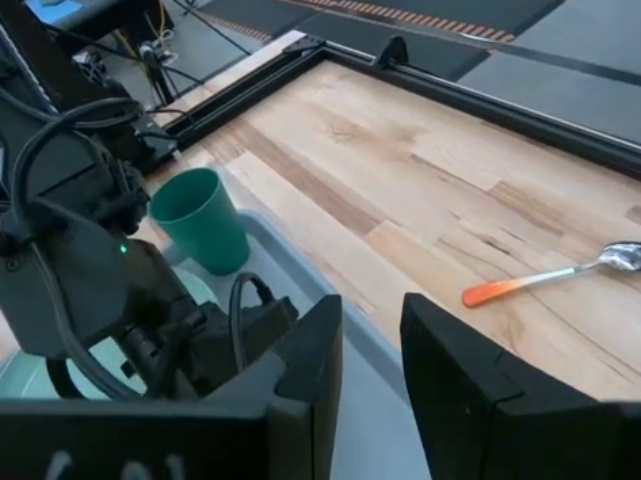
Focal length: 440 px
Should the camera pan left to bring the cup to the centre of the shot?
yes
Suppose two copies of the cup slid sideways at the same speed in opposite directions. Which way, right or left, is the one that exits the photo first going?
left
